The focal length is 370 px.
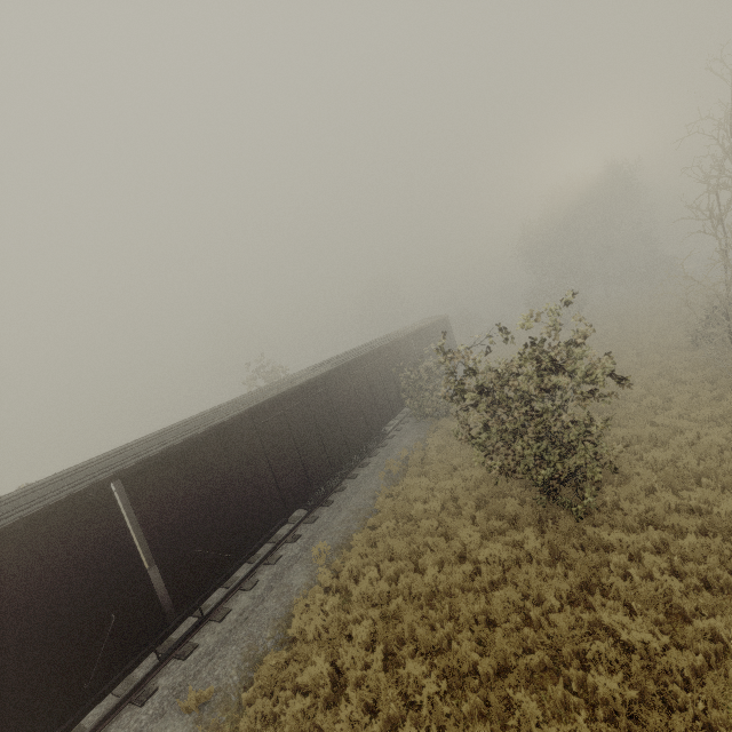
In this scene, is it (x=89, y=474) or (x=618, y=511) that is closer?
(x=89, y=474)

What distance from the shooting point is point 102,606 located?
7.01 metres

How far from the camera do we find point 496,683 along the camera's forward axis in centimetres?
629

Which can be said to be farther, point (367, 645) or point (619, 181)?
point (619, 181)

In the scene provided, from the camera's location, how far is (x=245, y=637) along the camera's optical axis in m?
8.84

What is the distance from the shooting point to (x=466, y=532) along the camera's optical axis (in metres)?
10.0

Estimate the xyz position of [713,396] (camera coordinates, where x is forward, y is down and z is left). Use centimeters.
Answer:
(1352, 112, -1282)

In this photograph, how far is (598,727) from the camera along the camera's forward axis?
5242 millimetres

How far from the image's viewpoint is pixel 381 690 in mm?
6582

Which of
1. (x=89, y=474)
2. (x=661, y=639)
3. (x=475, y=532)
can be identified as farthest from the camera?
(x=475, y=532)

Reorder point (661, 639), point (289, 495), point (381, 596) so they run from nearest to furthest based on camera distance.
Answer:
1. point (661, 639)
2. point (381, 596)
3. point (289, 495)

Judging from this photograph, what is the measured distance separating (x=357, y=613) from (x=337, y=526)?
3.81 m

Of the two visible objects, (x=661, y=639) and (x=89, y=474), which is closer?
(x=661, y=639)

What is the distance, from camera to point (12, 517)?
20.8ft

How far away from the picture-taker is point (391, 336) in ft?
72.1

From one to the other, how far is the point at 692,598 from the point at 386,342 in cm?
1538

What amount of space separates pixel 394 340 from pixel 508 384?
1129cm

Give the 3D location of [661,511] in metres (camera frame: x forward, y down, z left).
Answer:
(8.55, 3.41, -6.90)

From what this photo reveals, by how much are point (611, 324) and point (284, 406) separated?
28.4 meters

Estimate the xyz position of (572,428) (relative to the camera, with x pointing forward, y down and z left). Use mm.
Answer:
(8742, 1489, -4931)

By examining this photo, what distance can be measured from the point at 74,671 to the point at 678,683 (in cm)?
992
